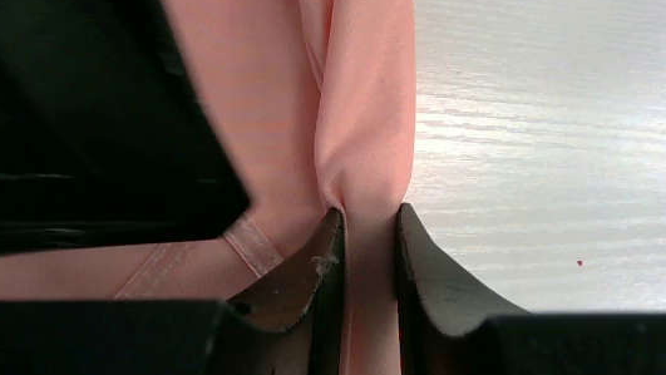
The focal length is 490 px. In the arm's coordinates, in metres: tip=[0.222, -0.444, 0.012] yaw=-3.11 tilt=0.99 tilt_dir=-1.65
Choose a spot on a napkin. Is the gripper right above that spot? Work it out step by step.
Napkin: at (253, 40)
Where the gripper would land: (367, 216)
Gap right in the picture: about -0.034 m
Gap up in the picture: about 0.054 m
Picture right, in the arm's axes = (cos(yaw), sin(yaw)) = (cos(-3.11), sin(-3.11)) = (-1.000, -0.032)
Picture up, in the arm's axes = (-sin(yaw), cos(yaw)) = (0.032, -1.000)
Move = gap right * picture right + gap up * picture up = -0.034 * (-1.000, -0.032) + 0.054 * (0.032, -1.000) = (0.036, -0.053) m
Target = tip + move = (0.222, -0.444) + (0.036, -0.053) = (0.258, -0.497) m
Length of the move = sqrt(0.036^2 + (-0.053)^2) = 0.064 m
Lined up (within 0.02 m)? 0.064 >= 0.02, so no
